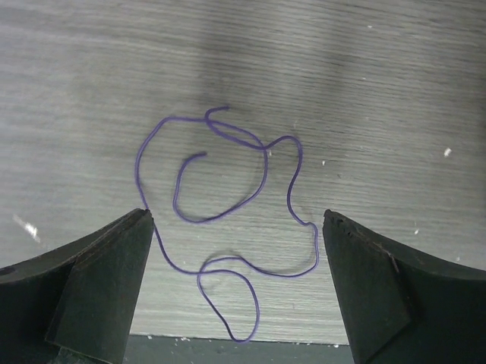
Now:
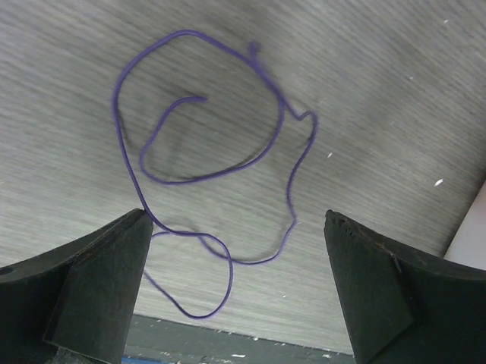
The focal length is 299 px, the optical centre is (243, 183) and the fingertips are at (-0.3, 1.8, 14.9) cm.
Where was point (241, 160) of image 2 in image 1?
[250, 190]
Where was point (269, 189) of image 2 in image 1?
[284, 206]
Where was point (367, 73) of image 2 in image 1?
[322, 89]
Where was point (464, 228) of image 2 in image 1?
out of view
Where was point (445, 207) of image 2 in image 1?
[470, 172]
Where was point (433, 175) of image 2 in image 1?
[436, 147]
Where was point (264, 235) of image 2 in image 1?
[298, 245]
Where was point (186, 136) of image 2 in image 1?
[202, 185]
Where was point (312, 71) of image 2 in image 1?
[276, 106]
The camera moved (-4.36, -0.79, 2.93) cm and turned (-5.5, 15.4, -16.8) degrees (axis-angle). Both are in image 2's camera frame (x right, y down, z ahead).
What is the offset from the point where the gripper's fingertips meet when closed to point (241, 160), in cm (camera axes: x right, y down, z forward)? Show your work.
In image 1: (250, 190)
Lens distortion: small
With the camera's turn undone = (250, 190) rotated by (5.5, -15.4, 16.8) degrees = (171, 151)
Shift in x = 171 - 241 = -70 px
Pixels from centre = 171 - 243 = -72 px
Depth = (focal length · move right - pixels from centre · move ahead) / shift = (299 · (-4.36) - (-72) · 2.93) / (-70) = (-1303.64 - (-210.96)) / (-70) = -1092.68 / (-70) = 15.6 cm
Right of the camera = (x - centre x) · depth / focal length = (241 - 243) · 15.6 / 299 = -0.1 cm
Down from the camera = (y - centre y) · depth / focal length = (160 - 183) · 15.6 / 299 = -1.2 cm
Offset = (right, down, depth) - fingertips = (-0.1, -1.2, 15.6) - (-0.3, 1.8, 14.9) = (0.2, -3.0, 0.7) cm
Is that point where the fingertips would close? no
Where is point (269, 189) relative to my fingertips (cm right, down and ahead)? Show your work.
In image 1: (284, 206)
Lens distortion: small
With the camera's turn undone = (284, 206) rotated by (5.5, -15.4, 16.8) degrees = (200, 177)
Shift in x = 200 - 269 = -69 px
Pixels from centre = 200 - 243 = -43 px
Depth = (focal length · move right - pixels from centre · move ahead) / shift = (299 · (-4.36) - (-43) · 2.93) / (-69) = (-1303.64 - (-125.99)) / (-69) = -1177.65 / (-69) = 17.1 cm
Right of the camera = (x - centre x) · depth / focal length = (269 - 243) · 17.1 / 299 = 1.5 cm
Down from the camera = (y - centre y) · depth / focal length = (189 - 183) · 17.1 / 299 = 0.3 cm
Offset = (right, down, depth) - fingertips = (1.5, 0.3, 17.1) - (-0.3, 1.8, 14.9) = (1.8, -1.5, 2.2) cm
Is that point where the fingertips would close? no
